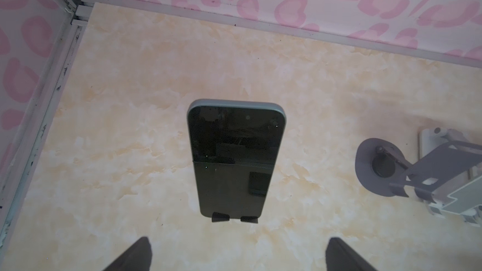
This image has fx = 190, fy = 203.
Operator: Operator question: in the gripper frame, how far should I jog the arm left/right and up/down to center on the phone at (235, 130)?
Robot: 3 mm to the left, then 33 mm up
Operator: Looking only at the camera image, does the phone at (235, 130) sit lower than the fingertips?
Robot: no
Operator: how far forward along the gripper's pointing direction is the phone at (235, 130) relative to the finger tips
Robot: 64 mm
